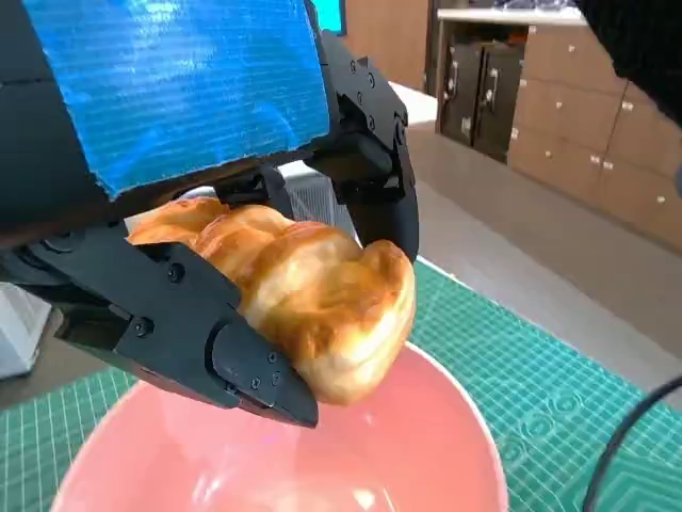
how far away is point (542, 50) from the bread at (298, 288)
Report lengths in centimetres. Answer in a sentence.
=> That's roughly 262.3 centimeters.
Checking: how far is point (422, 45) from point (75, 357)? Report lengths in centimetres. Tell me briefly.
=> Around 329.7 centimeters, point to point.
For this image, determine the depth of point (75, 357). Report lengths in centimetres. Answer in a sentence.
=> The depth is 38.8 centimeters.
